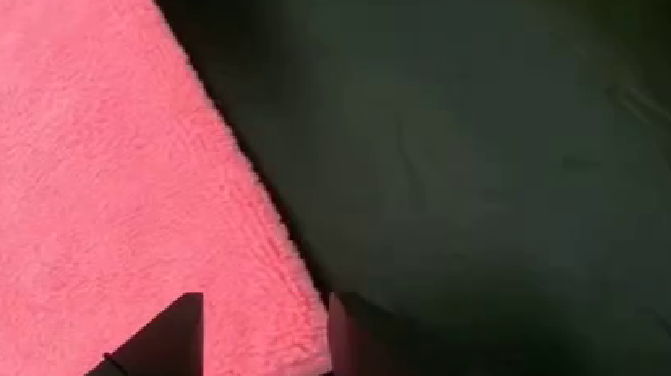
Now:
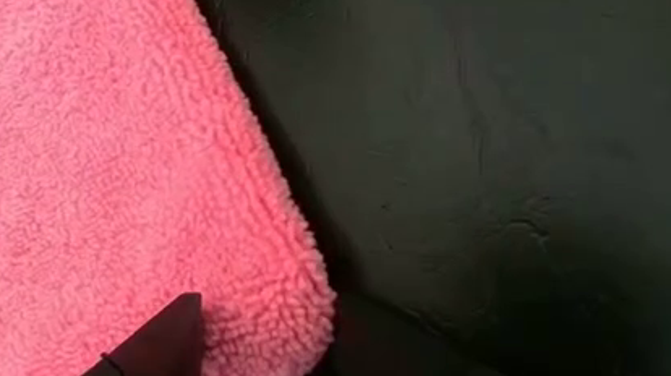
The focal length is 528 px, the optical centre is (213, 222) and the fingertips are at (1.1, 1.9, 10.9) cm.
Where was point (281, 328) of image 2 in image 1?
[284, 335]
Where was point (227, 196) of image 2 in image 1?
[244, 237]
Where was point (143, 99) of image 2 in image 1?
[166, 163]
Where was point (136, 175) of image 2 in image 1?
[161, 221]
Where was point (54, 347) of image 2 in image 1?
[90, 361]
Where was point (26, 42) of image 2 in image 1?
[61, 116]
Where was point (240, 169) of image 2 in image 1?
[252, 217]
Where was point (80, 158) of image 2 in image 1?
[110, 208]
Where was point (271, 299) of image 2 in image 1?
[278, 312]
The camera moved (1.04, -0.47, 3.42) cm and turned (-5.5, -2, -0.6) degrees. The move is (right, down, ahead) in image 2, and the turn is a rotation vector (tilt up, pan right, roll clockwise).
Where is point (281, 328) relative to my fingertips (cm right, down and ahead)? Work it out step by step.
Same point in image 1: (284, 335)
Lens distortion: small
With the camera's turn undone = (284, 335) rotated by (5.5, 2, 0.6) degrees = (301, 284)
Shift in y = 284 − 328 = -44 px
Pixels from centre = 284 − 222 = 62 px
Depth = (focal length × move down − pixels from centre × move ahead) ÷ shift = (528 × (-0.47) − 62 × 3.42) ÷ (-44) = (-248.16 − 212.04) ÷ (-44) = -460.2 ÷ (-44) = 10.5 cm
Right of the camera = (x − centre x) × depth ÷ focal length = (281 − 213) × 10.5 ÷ 528 = 1.4 cm
Down from the camera = (y − centre y) × depth ÷ focal length = (328 − 222) × 10.5 ÷ 528 = 2.1 cm
Offset = (right, down, depth) − fingertips = (1.4, 2.1, 10.5) − (1.1, 1.9, 10.9) = (0.3, 0.2, -0.4) cm
Is that point where the fingertips would close? yes
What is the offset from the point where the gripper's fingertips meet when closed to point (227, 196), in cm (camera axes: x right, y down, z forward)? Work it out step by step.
Same point in image 1: (244, 237)
Lens distortion: small
With the camera's turn undone = (244, 237) rotated by (5.5, 2, 0.6) degrees = (263, 187)
Shift in x = 263 − 227 = 36 px
Pixels from centre = 263 − 213 = 50 px
Depth = (focal length × move right − pixels from centre × move ahead) ÷ shift = (528 × 1.04 − 50 × 3.42) ÷ 36 = (549.12 − 171) ÷ 36 = 378.12 ÷ 36 = 10.5 cm
Right of the camera = (x − centre x) × depth ÷ focal length = (227 − 213) × 10.5 ÷ 528 = 0.3 cm
Down from the camera = (y − centre y) × depth ÷ focal length = (196 − 222) × 10.5 ÷ 528 = -0.5 cm
Offset = (right, down, depth) − fingertips = (0.3, -0.5, 10.5) − (1.1, 1.9, 10.9) = (-0.8, -2.4, -0.4) cm
Is that point where the fingertips would close? no
